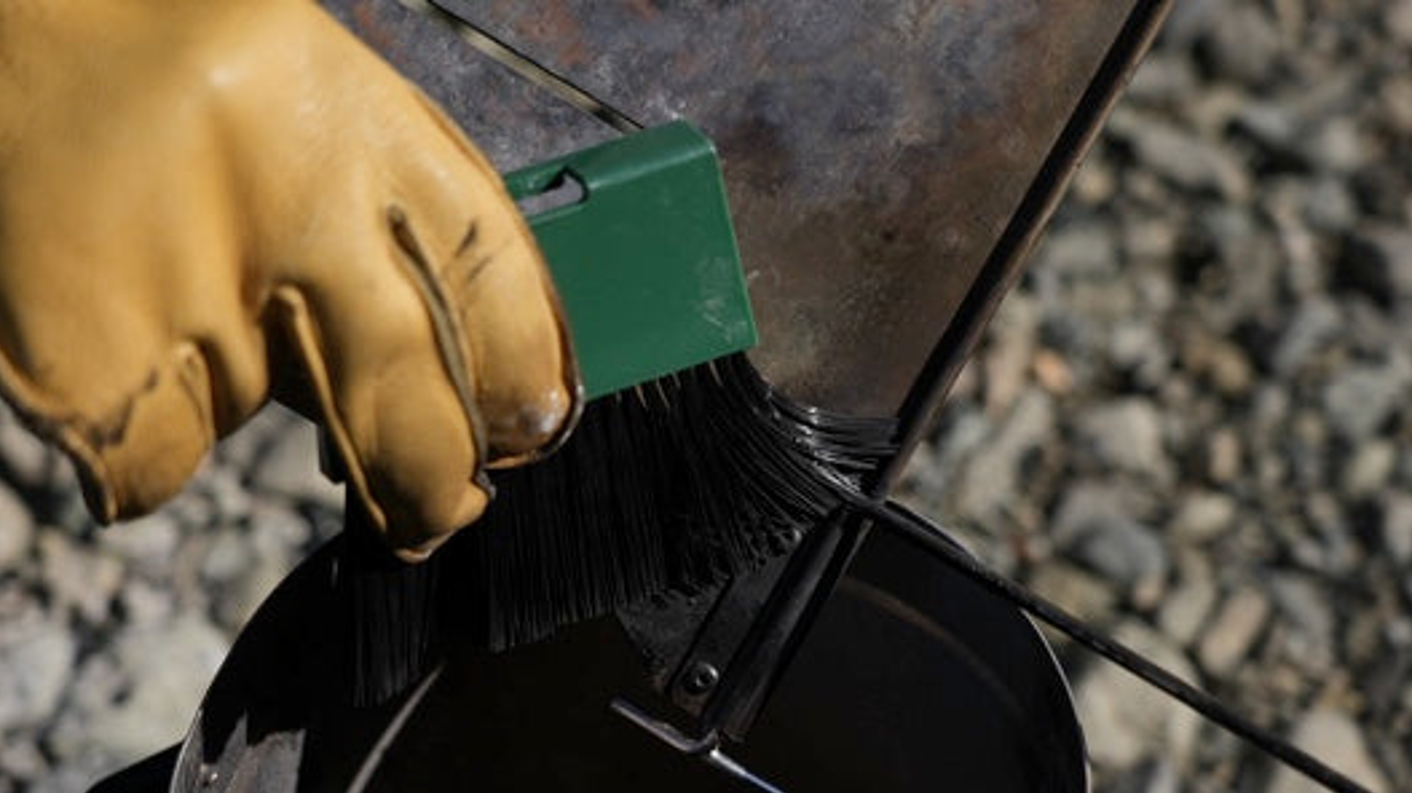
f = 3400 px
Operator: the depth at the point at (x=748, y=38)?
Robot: Depth: 82.6 cm.
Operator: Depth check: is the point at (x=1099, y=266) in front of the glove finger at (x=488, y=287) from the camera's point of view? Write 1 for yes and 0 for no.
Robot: 0
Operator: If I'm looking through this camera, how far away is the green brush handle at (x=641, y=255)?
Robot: 77.0 cm, roughly.
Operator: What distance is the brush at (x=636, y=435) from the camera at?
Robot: Looks like 82.2 cm.
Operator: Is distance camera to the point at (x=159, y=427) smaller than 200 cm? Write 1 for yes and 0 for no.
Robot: 1
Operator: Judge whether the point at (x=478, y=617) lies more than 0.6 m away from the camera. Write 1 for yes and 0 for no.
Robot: 1
